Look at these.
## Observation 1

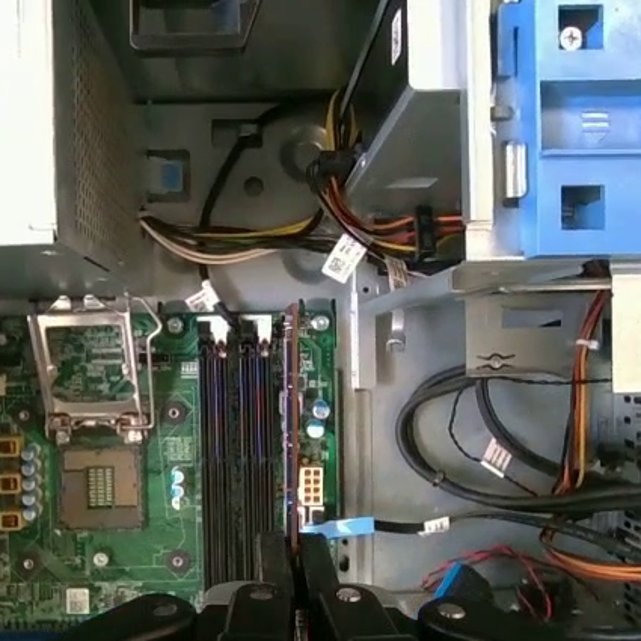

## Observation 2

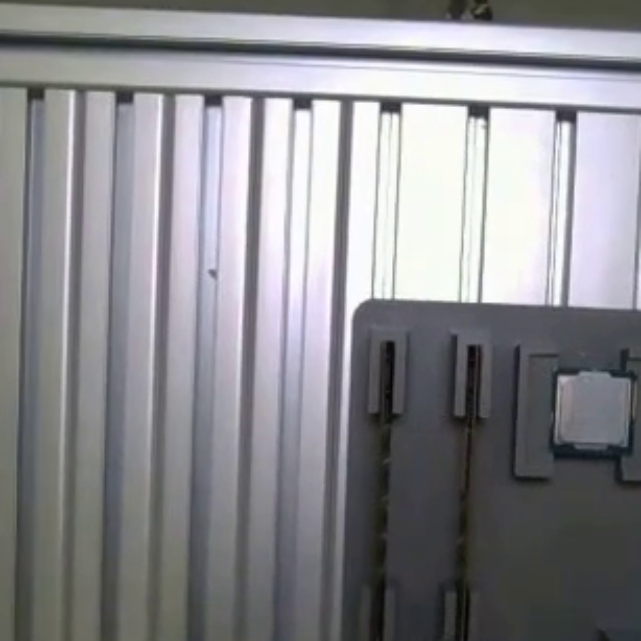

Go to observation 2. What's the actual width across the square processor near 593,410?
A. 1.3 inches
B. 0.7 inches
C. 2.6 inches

A

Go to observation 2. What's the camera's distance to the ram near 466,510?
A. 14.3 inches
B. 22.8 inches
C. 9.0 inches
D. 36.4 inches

A

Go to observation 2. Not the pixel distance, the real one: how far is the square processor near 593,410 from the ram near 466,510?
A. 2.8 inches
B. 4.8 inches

A

